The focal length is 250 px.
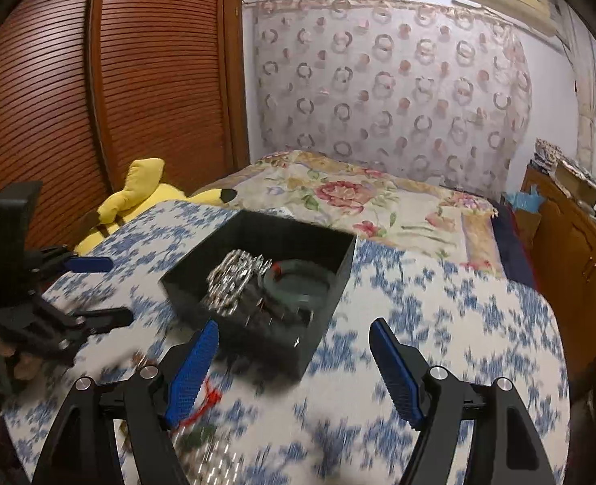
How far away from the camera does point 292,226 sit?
252 millimetres

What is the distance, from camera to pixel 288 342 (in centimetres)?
13.7

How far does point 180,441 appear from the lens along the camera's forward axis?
0.393ft

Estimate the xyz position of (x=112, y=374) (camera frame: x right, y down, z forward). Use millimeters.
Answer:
(-172, 118, 157)

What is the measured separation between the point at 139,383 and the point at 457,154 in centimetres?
213.5

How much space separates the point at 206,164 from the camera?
117.0cm

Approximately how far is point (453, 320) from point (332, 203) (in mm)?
847

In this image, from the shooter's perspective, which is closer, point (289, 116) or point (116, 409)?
point (116, 409)

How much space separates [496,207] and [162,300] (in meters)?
1.478

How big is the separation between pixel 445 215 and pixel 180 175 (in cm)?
119.8

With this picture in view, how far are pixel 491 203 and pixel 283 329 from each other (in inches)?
55.21

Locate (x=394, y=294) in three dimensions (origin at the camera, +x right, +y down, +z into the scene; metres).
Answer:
(0.100, 0.052, 0.240)

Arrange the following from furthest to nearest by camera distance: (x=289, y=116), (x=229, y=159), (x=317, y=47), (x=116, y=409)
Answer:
(x=289, y=116)
(x=317, y=47)
(x=229, y=159)
(x=116, y=409)

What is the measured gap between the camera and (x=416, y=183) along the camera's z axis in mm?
1200

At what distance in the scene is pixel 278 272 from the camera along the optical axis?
250 mm

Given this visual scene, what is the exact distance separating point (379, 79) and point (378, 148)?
1.907 feet

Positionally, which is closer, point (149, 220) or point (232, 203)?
point (149, 220)

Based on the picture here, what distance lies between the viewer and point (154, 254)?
303mm

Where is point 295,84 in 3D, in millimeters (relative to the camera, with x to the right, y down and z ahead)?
(-17, -1343, 1818)

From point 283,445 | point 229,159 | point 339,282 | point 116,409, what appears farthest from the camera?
point 229,159

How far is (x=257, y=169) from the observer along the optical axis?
1.285 metres

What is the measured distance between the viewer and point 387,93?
1.584m

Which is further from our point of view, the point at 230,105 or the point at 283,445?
the point at 230,105
